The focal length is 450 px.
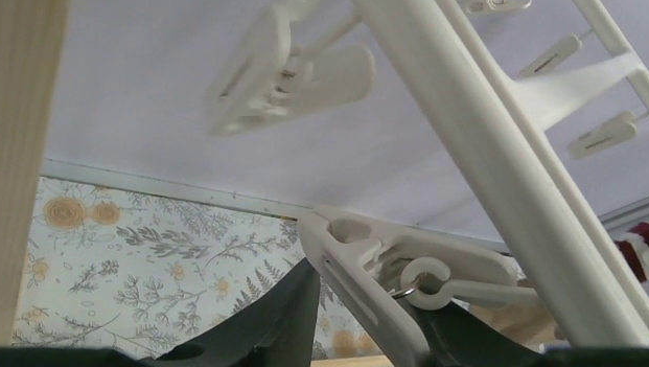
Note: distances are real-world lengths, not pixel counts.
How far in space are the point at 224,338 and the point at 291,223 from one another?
23.83 inches

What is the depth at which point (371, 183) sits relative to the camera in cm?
67.7

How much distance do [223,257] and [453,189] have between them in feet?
1.253

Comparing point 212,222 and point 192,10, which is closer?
point 192,10

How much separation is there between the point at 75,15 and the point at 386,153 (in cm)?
37.6

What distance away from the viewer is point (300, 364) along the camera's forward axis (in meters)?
0.121

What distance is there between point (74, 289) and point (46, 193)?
0.113 meters

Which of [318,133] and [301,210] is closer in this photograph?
[318,133]

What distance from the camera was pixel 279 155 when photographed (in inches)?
23.03

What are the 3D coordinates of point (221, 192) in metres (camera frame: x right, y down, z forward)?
(-0.143, 0.014, 0.641)

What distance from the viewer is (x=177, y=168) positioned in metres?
0.588

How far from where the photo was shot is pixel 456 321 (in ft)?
0.284

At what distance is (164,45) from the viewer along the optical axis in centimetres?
41.3

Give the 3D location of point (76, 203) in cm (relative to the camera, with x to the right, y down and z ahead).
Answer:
(-28.2, 2.3, 53.5)

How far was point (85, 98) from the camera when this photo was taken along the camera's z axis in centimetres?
46.3

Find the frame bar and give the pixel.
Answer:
[504, 157]

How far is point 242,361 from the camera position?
2.56 inches

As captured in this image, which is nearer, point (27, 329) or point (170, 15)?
point (170, 15)
